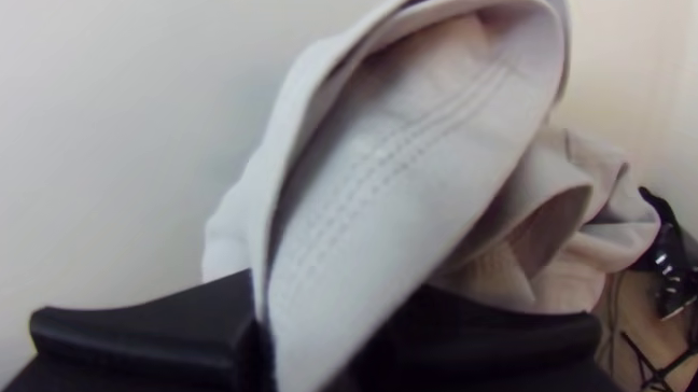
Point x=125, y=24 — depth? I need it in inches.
9.8 inches.
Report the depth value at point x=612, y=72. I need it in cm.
57.4 centimetres or so.
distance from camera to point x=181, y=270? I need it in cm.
Close to 43.3 centimetres.
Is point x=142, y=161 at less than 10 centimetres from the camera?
No.
